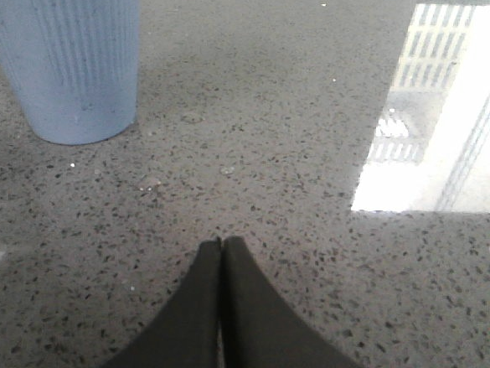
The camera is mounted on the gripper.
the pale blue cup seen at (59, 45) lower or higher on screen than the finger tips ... higher
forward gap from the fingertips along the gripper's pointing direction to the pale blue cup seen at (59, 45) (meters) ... 0.076
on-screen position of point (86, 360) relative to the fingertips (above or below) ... below
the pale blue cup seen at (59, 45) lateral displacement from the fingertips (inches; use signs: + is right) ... -2.6
